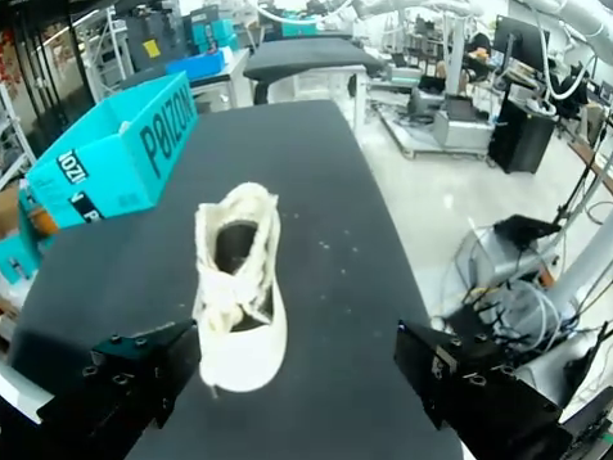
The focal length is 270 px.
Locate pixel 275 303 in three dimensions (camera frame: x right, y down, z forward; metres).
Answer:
(-0.029, 0.071, 0.255)

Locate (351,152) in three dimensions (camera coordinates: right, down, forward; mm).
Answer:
(90, -153, 519)

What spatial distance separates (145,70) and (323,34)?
195.3 cm

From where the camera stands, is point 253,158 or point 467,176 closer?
point 253,158

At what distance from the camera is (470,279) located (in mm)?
928

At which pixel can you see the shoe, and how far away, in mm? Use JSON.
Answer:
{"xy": [239, 293], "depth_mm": 229}

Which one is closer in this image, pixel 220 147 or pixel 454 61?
pixel 220 147

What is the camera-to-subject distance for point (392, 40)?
317.4 centimetres

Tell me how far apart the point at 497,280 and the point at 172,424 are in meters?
1.045

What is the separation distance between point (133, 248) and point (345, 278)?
328 mm

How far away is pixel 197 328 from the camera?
0.099 meters

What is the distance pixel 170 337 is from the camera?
8.1 cm

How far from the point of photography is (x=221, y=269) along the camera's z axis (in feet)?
0.854

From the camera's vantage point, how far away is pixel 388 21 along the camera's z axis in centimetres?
300.7

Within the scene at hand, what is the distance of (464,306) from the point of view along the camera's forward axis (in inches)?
35.60

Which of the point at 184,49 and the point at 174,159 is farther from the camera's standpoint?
the point at 184,49

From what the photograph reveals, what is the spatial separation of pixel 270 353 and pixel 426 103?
2.362m

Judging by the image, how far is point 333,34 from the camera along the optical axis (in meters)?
2.436
